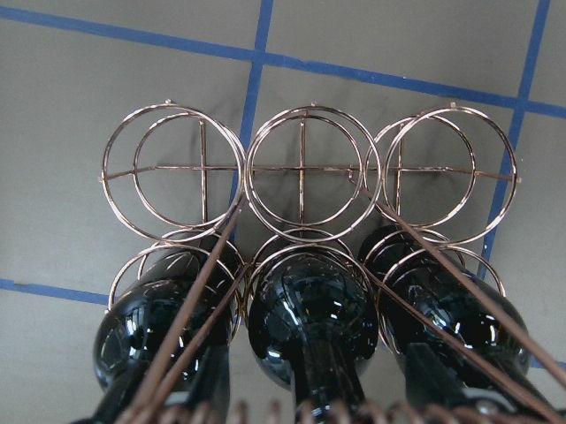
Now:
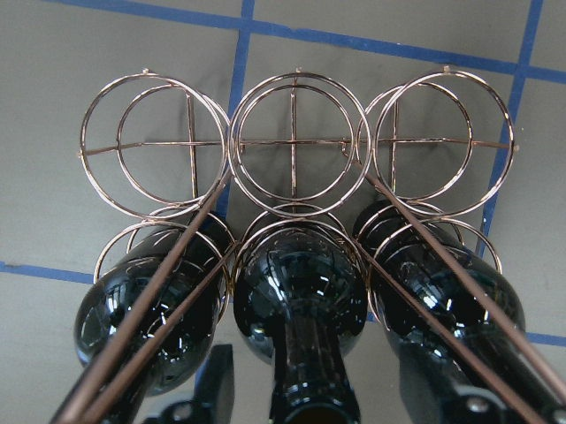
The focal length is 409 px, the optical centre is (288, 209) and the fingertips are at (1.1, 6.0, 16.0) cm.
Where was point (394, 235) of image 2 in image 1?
[403, 260]
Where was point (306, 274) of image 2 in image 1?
[320, 299]
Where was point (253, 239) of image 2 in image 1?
[265, 264]
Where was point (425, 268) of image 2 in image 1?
[433, 291]
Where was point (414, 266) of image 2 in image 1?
[421, 289]
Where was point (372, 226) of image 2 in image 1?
[378, 251]
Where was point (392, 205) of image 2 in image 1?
[399, 231]
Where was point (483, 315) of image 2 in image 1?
[490, 337]
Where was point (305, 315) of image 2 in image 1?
[321, 339]
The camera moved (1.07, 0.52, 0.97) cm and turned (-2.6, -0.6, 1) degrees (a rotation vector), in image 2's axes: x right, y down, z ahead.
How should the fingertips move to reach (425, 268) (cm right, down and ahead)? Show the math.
Match in image 1: (433, 291)
Lens distortion: small
Without the rotation = (433, 291) rotated by (2.6, 0.6, -1) degrees = (438, 270)
Shift in x = 438 - 425 = 13 px
Pixels from centre = 438 - 288 = 150 px
Depth = (focal length * move right - pixels from centre * move ahead) / shift = (409 * 1.07 - 150 * 0.97) / 13 = (437.63 - 145.5) / 13 = 292.13 / 13 = 22.5 cm
Right of the camera = (x - centre x) * depth / focal length = (425 - 288) * 22.5 / 409 = 7.5 cm
Down from the camera = (y - centre y) * depth / focal length = (268 - 209) * 22.5 / 409 = 3.2 cm
Offset = (right, down, depth) - fingertips = (7.5, 3.2, 22.5) - (1.1, 6.0, 16.0) = (6.4, -2.8, 6.5) cm
If I closed now, would that point be between the fingertips? no
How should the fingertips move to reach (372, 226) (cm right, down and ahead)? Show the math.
Match in image 1: (378, 251)
Lens distortion: small
Without the rotation = (378, 251) rotated by (2.6, 0.6, -1) degrees = (383, 231)
Shift in x = 383 - 372 = 11 px
Pixels from centre = 383 - 288 = 95 px
Depth = (focal length * move right - pixels from centre * move ahead) / shift = (409 * 1.07 - 95 * 0.97) / 11 = (437.63 - 92.15) / 11 = 345.48 / 11 = 31.4 cm
Right of the camera = (x - centre x) * depth / focal length = (372 - 288) * 31.4 / 409 = 6.4 cm
Down from the camera = (y - centre y) * depth / focal length = (226 - 209) * 31.4 / 409 = 1.3 cm
Offset = (right, down, depth) - fingertips = (6.4, 1.3, 31.4) - (1.1, 6.0, 16.0) = (5.3, -4.7, 15.4) cm
If I closed now, would that point be between the fingertips? no
